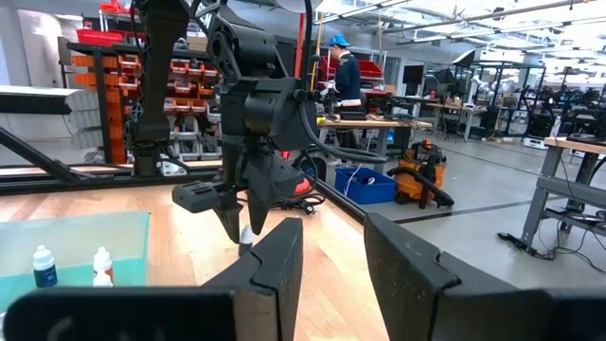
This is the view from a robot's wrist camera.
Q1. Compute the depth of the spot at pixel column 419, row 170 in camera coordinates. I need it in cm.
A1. 274.3 cm, roughly.

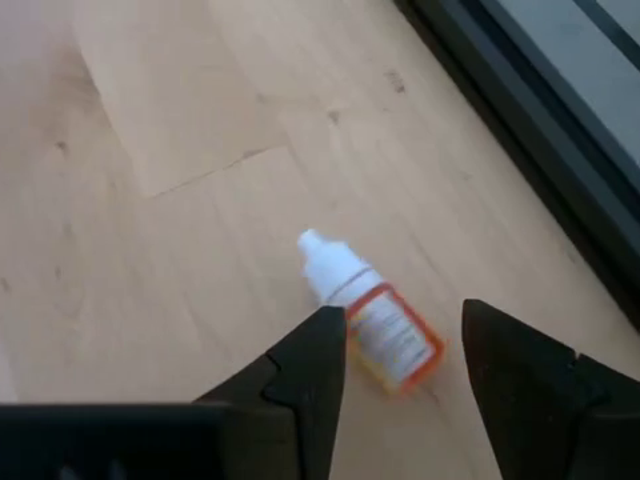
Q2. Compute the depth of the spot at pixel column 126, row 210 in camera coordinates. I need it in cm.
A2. 13.4 cm, roughly.

